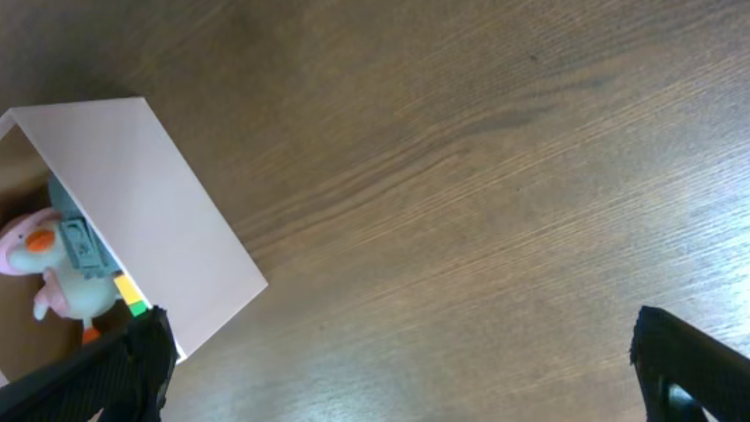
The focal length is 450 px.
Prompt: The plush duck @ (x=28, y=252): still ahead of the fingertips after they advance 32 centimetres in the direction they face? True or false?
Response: false

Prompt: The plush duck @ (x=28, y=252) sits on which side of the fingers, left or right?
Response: Left, that's it.

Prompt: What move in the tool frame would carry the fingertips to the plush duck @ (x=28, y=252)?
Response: Go 30.3 centimetres to the left, 14.6 centimetres down and 23.6 centimetres forward.

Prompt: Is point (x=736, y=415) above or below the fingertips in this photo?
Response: Point (x=736, y=415) appears below the fingertips in the photo.

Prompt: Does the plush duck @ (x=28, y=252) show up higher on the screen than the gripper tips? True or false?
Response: True.

